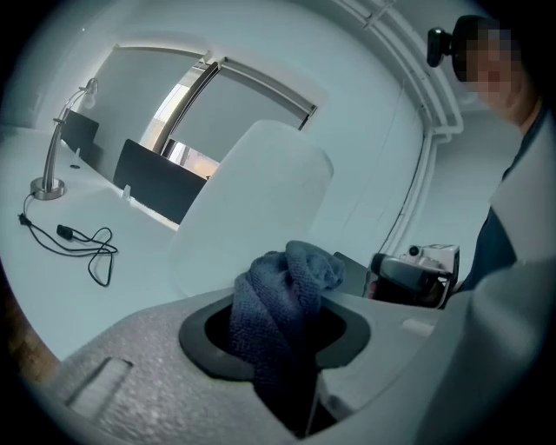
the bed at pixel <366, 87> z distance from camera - not in this picture
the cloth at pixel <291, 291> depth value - 8 cm
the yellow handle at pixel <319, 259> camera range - no yellow handle in this image
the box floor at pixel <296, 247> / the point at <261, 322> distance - box floor not found
